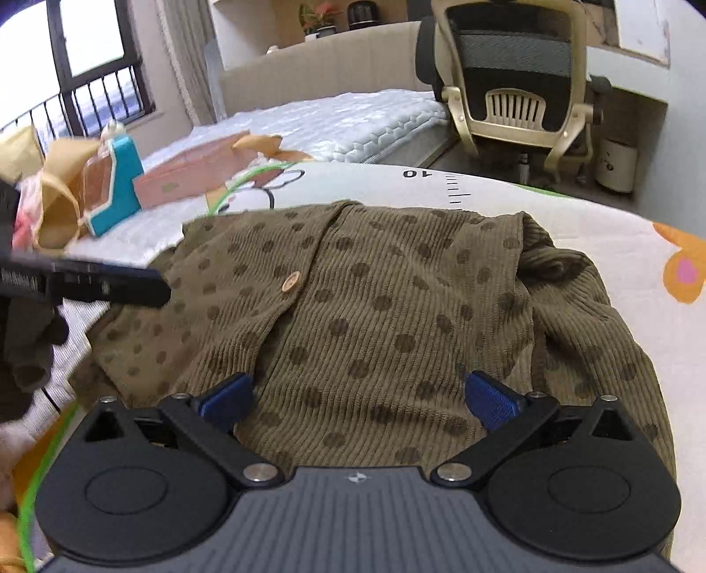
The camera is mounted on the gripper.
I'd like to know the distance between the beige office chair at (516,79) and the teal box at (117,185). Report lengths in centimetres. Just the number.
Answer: 107.8
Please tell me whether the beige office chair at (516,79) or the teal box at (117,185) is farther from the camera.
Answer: beige office chair
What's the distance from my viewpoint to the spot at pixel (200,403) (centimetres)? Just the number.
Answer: 8.6
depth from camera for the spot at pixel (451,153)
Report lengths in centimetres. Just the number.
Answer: 103.7
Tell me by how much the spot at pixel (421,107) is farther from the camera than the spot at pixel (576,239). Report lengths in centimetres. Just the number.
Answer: 61.2
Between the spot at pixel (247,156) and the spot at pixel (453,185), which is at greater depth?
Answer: spot at pixel (247,156)
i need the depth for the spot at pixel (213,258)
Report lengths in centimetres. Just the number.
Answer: 21.5
